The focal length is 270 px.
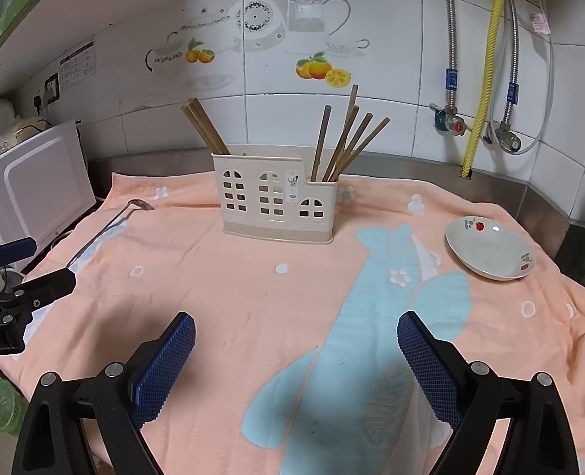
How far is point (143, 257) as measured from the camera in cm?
39.9

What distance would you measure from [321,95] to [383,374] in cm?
45.9

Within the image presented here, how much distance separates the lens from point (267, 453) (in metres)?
0.175

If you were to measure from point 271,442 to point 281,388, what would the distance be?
6.0cm

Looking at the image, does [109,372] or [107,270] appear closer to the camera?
[109,372]

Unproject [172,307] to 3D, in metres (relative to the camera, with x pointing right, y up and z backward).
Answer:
(-0.158, -0.093, -0.317)

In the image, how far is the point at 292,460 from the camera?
170 mm

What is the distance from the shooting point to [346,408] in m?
0.212

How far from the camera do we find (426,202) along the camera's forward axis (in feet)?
1.593

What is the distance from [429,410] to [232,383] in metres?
0.202

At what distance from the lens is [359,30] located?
358mm

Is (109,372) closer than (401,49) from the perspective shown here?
Yes

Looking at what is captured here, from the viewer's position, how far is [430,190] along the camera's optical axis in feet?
1.545

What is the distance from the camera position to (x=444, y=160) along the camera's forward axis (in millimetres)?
467

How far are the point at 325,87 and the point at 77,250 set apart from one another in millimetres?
583

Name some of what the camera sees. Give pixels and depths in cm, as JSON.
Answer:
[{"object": "small plate", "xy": [489, 251], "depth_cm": 39.3}]

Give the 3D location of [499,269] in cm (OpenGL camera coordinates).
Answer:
(35.0, -5.3, -34.7)

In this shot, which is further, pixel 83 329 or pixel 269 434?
pixel 83 329
